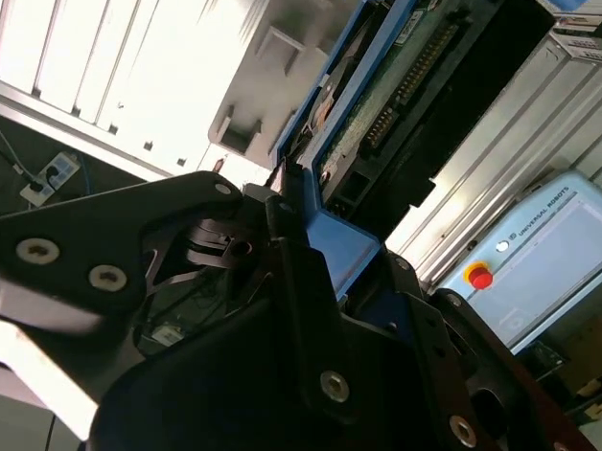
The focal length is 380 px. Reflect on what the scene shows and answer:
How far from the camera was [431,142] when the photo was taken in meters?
0.117

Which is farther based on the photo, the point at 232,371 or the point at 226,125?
the point at 226,125

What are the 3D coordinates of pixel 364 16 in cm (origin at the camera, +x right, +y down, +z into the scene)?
(3.4, -11.3, 20.2)

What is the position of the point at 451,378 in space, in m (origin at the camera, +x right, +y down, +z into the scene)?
(0.033, 0.034, 0.083)

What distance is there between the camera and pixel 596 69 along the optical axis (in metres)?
0.429

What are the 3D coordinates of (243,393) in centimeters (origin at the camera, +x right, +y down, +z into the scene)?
(-1.0, 2.9, 6.5)

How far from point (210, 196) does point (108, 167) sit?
4.413 feet

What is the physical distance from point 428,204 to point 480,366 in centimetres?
42.2

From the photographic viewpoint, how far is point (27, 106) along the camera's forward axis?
1.299 ft

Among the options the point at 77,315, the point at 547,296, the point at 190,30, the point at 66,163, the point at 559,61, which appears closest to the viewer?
the point at 77,315

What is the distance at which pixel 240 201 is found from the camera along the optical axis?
115 millimetres

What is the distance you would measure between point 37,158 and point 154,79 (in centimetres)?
111.0

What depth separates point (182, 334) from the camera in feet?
5.554

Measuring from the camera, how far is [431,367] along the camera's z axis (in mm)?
83

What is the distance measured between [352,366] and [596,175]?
0.591 meters

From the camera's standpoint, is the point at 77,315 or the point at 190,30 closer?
the point at 77,315

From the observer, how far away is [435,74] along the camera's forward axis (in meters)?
0.111

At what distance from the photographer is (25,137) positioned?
1.201m

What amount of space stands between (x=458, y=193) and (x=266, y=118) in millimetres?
271

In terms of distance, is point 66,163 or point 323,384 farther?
point 66,163

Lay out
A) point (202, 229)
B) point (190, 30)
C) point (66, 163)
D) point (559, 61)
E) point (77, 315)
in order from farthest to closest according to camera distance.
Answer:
point (66, 163) > point (559, 61) > point (190, 30) > point (202, 229) > point (77, 315)

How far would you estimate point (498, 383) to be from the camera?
101mm

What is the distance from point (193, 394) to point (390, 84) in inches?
4.13
